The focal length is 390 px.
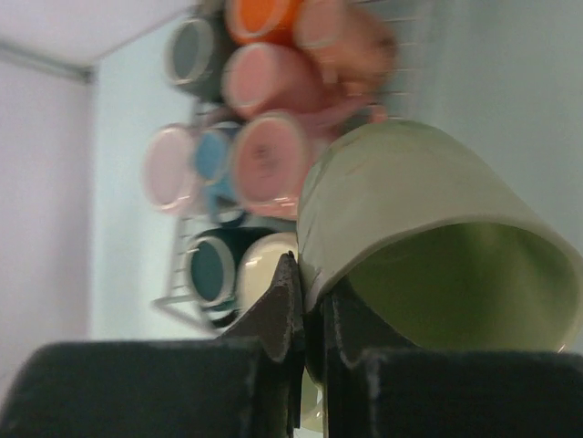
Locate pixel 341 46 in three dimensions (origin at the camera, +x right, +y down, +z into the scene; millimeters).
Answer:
(41, -142, 320)

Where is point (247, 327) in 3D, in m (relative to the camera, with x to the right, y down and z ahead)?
(-0.009, 0.023, 0.084)

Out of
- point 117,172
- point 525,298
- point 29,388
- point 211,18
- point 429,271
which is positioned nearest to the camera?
point 29,388

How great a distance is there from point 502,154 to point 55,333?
0.881m

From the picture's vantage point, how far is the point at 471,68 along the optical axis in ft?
1.201

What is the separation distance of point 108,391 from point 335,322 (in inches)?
2.30

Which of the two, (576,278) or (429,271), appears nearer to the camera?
(576,278)

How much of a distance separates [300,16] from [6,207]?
702 mm

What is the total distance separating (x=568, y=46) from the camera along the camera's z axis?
31.7 centimetres

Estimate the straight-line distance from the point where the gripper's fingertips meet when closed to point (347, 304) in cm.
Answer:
5.3

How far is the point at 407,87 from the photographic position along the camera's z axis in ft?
1.330

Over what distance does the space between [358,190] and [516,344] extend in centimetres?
8.4

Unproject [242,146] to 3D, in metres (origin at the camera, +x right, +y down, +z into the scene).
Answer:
(-0.039, -0.060, 0.329)

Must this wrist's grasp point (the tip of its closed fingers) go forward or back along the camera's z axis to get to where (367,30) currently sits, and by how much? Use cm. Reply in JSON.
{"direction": "forward", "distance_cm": 18.0}

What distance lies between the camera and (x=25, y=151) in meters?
0.799

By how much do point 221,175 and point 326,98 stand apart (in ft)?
0.387

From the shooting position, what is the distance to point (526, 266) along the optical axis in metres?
0.140

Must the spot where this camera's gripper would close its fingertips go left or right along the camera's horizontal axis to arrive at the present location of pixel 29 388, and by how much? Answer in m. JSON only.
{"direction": "left", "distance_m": 0.030}

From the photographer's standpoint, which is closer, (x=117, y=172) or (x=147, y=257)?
(x=147, y=257)

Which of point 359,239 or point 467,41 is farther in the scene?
point 467,41

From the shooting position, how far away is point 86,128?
34.96 inches

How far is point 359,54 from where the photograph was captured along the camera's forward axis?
335mm

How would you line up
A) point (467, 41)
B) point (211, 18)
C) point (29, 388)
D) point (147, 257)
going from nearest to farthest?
point (29, 388) < point (467, 41) < point (211, 18) < point (147, 257)

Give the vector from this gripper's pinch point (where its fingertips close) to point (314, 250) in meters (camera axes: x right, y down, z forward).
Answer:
(-0.002, -0.007, -0.030)

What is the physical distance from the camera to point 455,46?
0.377 meters

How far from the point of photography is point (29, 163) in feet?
2.630

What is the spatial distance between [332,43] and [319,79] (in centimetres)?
4.2
